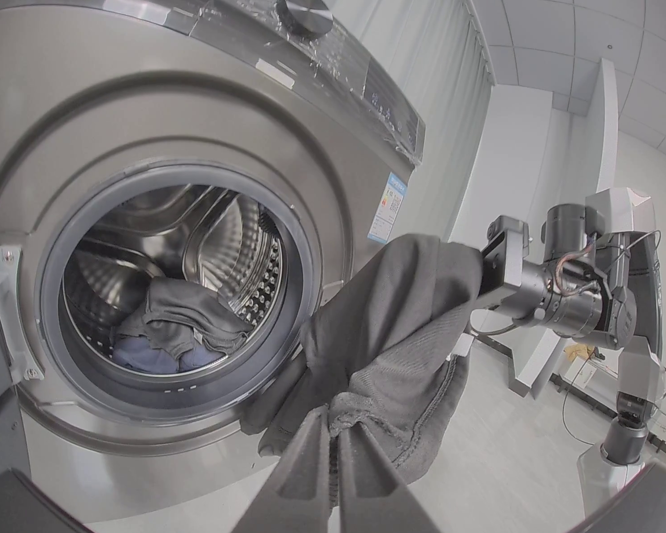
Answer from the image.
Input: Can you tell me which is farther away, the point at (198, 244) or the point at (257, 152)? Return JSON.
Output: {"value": "point at (198, 244)"}
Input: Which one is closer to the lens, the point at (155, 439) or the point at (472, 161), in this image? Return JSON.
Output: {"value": "point at (155, 439)"}
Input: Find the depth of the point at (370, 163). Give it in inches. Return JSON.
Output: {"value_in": 12.0}
